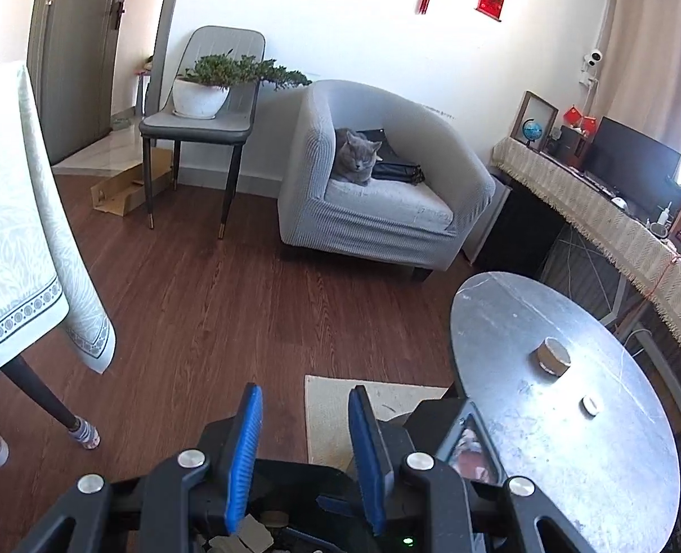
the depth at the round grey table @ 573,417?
roughly 29.7 cm
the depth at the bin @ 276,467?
roughly 41.8 cm
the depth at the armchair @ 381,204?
roughly 113.0 cm
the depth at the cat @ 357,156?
roughly 102.2 cm
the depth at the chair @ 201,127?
roughly 105.7 cm
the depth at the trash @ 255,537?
roughly 47.6 cm
